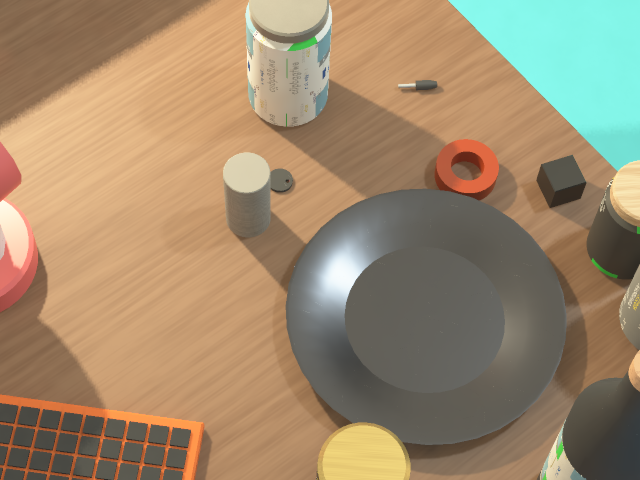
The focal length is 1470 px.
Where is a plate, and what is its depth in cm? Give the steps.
Position in the image: (426, 316)
Endpoints: (294, 267), (558, 364)
Span in pixels = sqrt((558 - 294)**2 + (364 - 267)**2) = 281 px
Actual span ~ 25.2 cm
Distance = focal length * actual span / span in pixels = 1470 * 25.2 / 281 = 131.8 cm
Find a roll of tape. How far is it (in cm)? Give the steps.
Position in the image: (470, 155)
Endpoints: (437, 159), (497, 175)
Span in pixels = sqrt((497 - 437)**2 + (175 - 159)**2) = 62 px
Actual span ~ 5.9 cm
Distance = focal length * actual span / span in pixels = 1470 * 5.9 / 62 = 139.9 cm
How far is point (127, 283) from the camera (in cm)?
135.5
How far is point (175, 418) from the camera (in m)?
1.30
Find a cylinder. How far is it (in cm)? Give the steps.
Position in the image: (247, 194)
Endpoints: (224, 196), (270, 194)
Span in pixels = sqrt((270 - 224)**2 + (196 - 194)**2) = 46 px
Actual span ~ 4.1 cm
Distance = focal length * actual span / span in pixels = 1470 * 4.1 / 46 = 131.0 cm
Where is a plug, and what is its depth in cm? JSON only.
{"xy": [420, 85], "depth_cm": 145.3}
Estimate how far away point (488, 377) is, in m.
1.31
